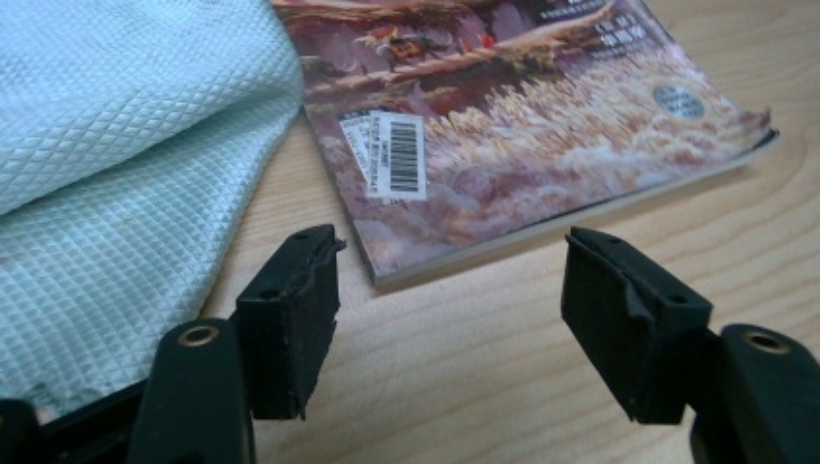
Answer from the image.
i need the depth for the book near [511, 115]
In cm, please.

17.0

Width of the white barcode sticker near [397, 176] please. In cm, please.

1.9

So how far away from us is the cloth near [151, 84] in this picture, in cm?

12.5

